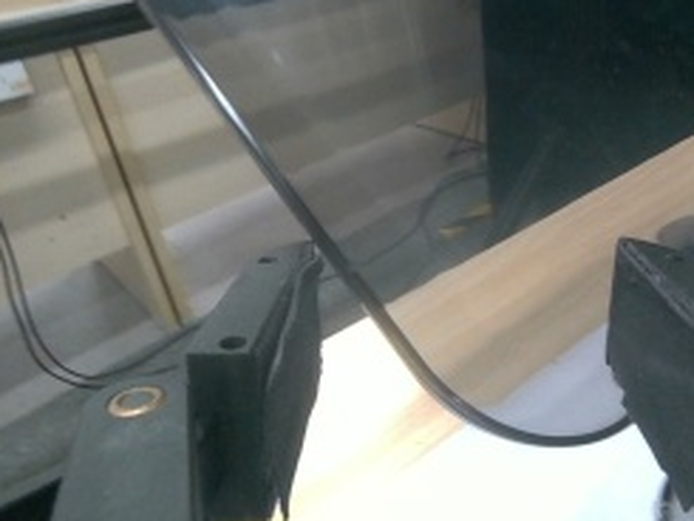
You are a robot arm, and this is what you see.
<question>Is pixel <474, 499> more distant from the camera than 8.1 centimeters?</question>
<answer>yes</answer>
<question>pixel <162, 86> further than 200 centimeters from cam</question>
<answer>no</answer>
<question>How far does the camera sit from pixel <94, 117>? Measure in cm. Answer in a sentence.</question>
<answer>Measured from the camera, pixel <94, 117> is 115.7 centimeters away.</answer>
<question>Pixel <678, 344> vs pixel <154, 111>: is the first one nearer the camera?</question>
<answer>yes</answer>
